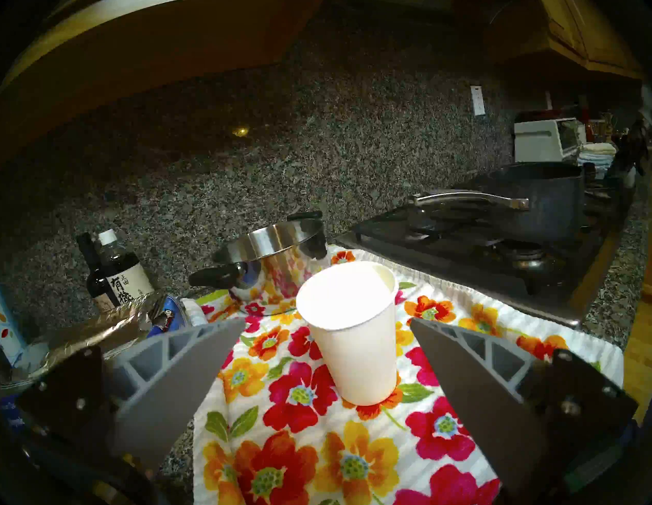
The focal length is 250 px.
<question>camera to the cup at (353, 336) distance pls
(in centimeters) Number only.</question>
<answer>16.8</answer>
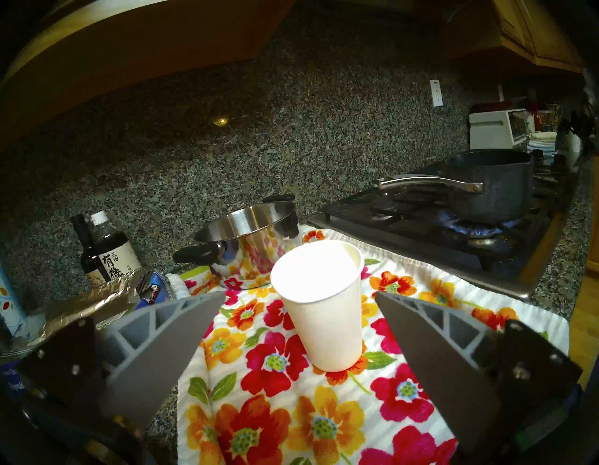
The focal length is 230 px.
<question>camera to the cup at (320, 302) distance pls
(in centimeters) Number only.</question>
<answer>16.5</answer>
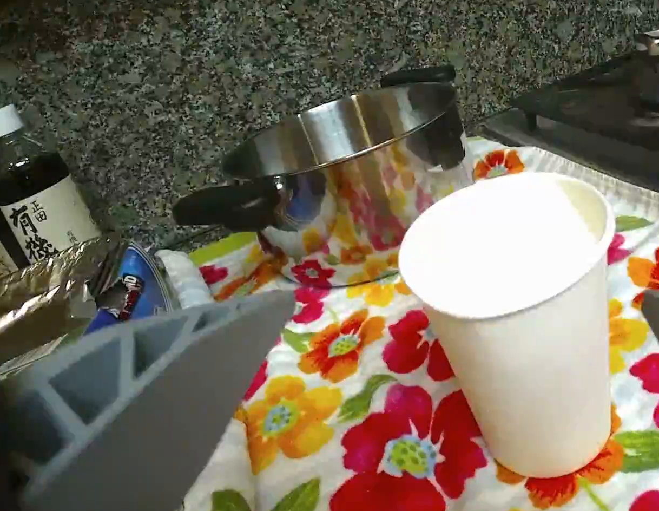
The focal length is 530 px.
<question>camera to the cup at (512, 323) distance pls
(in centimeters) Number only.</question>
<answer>16.4</answer>
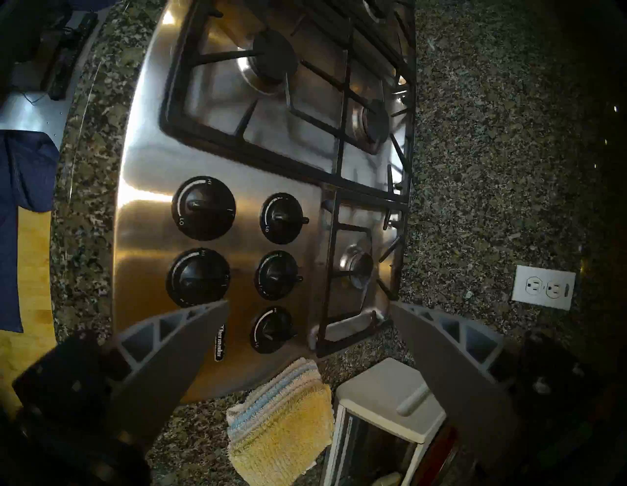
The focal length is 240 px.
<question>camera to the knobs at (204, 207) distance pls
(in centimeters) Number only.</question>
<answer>23.8</answer>
